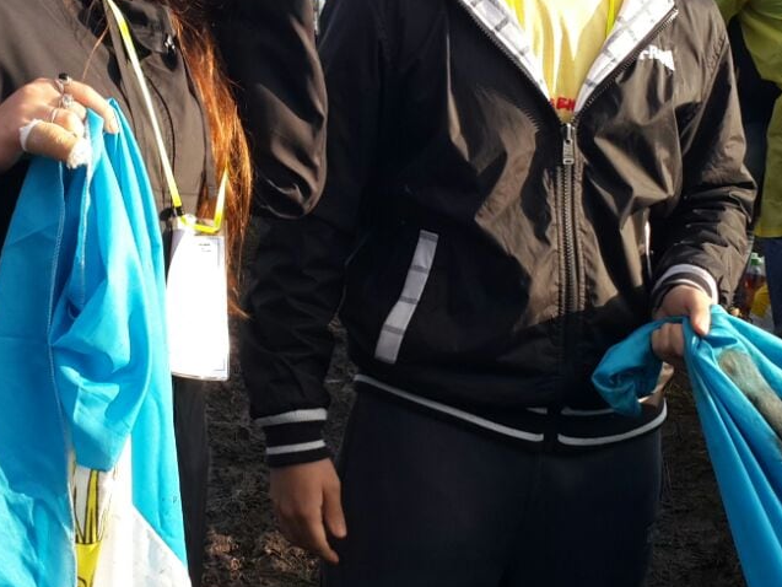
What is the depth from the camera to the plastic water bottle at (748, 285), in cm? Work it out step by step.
Opposite edges: (760, 254), (740, 317)
Physical size across the view ≈ 27.8 cm
Apparent size = √((760 - 740)² + (317 - 254)²) = 66 px
Focal length ≈ 1510 px
Depth = focal length × physical size / apparent size = 1510 × 27.8 / 66 = 636.0 cm
